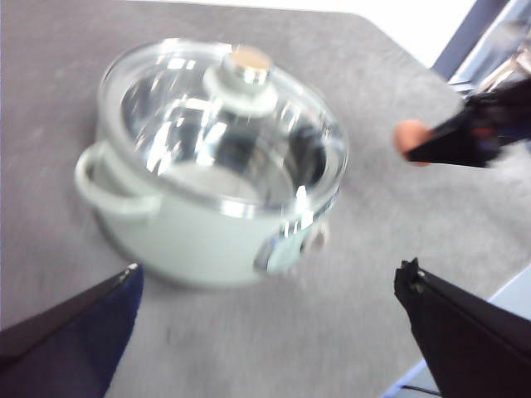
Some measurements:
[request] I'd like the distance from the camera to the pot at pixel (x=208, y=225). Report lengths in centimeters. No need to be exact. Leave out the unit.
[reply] 30
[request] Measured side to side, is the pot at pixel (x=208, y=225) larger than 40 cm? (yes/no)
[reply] no
